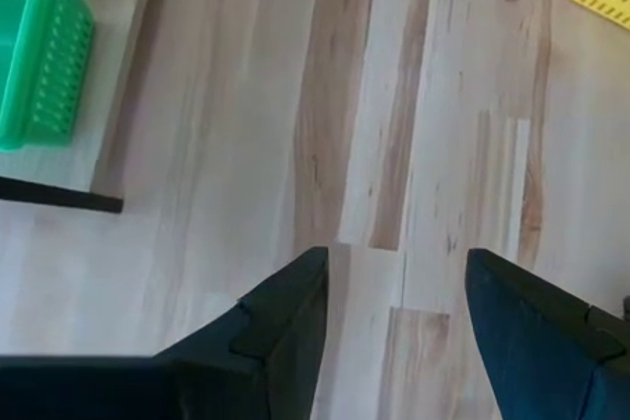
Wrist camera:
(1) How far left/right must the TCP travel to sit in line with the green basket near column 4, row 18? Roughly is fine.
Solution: Should be 25 cm left.
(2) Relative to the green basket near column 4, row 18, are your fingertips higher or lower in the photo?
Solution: The fingertips are lower in the photo.
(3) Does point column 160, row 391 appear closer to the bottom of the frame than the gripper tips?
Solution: Yes.
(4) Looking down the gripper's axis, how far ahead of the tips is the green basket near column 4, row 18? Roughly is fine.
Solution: Looks like 21 cm.
